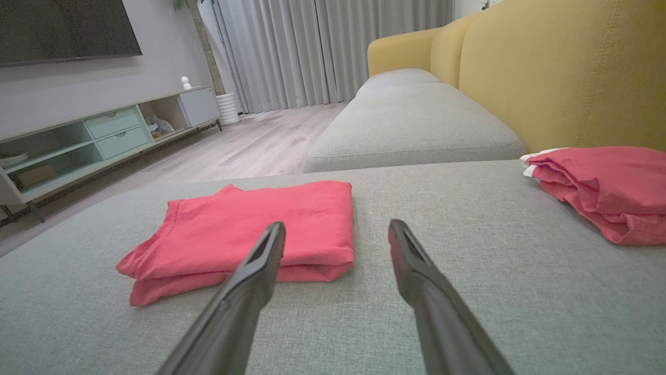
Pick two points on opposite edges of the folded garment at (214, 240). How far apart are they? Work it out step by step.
True size ≈ 21.2 cm
Opposite edges: (129, 252), (352, 223)
Apparent size = √((352 − 129)² + (252 − 223)²) = 225 px
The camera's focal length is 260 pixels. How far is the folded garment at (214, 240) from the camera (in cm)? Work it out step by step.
Distance from the camera = focal length × true size / apparent size = 260 × 21.2 / 225 = 24.5 cm
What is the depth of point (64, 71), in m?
1.728
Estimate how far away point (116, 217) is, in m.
0.416
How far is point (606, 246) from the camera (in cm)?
20.9
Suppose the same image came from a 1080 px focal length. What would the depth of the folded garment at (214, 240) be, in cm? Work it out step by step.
Distance from the camera = focal length × true size / apparent size = 1080 × 21.2 / 225 = 101.8 cm
